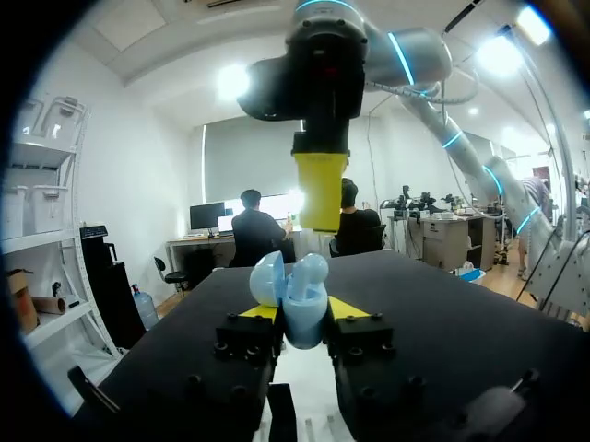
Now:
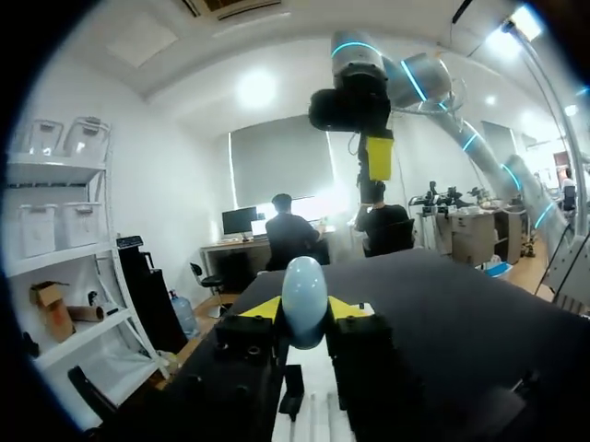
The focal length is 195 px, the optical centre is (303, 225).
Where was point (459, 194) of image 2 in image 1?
[433, 200]
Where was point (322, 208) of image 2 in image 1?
[290, 207]
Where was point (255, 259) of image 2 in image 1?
[220, 256]
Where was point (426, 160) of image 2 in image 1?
[400, 165]
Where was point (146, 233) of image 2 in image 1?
[111, 223]
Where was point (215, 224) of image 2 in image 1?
[182, 218]
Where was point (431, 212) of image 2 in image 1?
[403, 216]
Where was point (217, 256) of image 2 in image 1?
[182, 251]
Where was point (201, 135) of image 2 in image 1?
[176, 126]
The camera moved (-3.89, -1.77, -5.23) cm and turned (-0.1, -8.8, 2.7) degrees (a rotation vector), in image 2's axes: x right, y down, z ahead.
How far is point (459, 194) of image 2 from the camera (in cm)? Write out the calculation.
In image 1: (433, 200)
Lens distortion: too large to triangulate
Estimated depth ≈ 155.5 cm
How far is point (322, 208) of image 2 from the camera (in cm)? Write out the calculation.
In image 1: (290, 207)
Lens distortion: small
Corrected for the turn = (290, 207) rotated by (0.1, 8.8, -2.7) degrees = (319, 207)
Parallax in x = 319 - 322 = -3 px, too small to triangulate
Estimated depth ≈ 250.6 cm
